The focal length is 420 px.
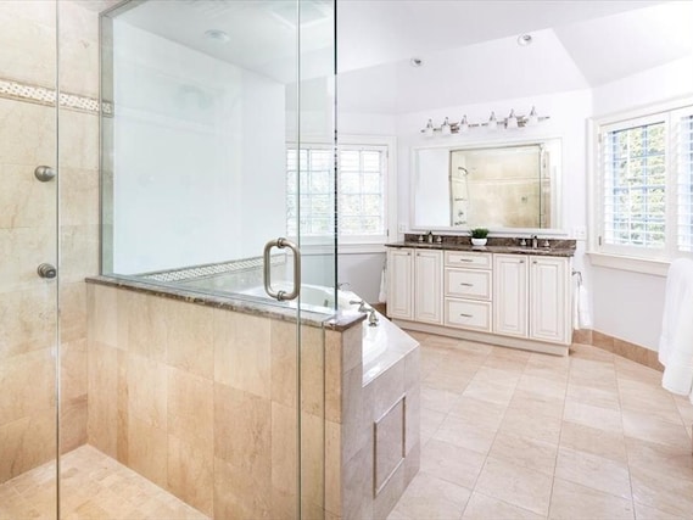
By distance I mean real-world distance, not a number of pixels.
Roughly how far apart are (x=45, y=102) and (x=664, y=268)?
3989 millimetres

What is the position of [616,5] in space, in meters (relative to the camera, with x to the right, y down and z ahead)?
(1.35, -1.28, 2.13)

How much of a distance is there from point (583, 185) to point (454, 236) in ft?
4.08

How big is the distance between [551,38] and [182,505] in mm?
3915

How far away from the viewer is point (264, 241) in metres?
1.95

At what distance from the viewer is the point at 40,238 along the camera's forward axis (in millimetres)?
1796

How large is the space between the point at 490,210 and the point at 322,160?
310cm

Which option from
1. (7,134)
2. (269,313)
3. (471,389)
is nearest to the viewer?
(269,313)

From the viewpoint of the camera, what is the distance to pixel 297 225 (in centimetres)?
158

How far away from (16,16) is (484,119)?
3.74 meters

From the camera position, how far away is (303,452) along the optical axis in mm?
1365

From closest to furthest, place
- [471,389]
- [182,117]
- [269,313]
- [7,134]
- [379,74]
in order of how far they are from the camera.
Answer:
1. [269,313]
2. [7,134]
3. [182,117]
4. [471,389]
5. [379,74]

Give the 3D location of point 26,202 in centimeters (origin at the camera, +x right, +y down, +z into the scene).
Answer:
(-139, -25, 176)

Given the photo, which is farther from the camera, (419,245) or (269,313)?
(419,245)

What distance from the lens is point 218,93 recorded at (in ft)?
7.75

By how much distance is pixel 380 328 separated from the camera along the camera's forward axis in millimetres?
2184

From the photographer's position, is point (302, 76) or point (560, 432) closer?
point (302, 76)

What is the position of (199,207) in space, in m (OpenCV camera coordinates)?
(-0.83, -0.30, 2.32)

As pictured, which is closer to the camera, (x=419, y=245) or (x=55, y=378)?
(x=55, y=378)

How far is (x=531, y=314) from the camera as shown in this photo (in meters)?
3.61

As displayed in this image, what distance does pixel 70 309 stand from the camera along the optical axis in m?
1.97

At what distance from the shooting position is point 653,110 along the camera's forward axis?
10.5 feet

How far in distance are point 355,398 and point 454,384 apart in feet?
5.98
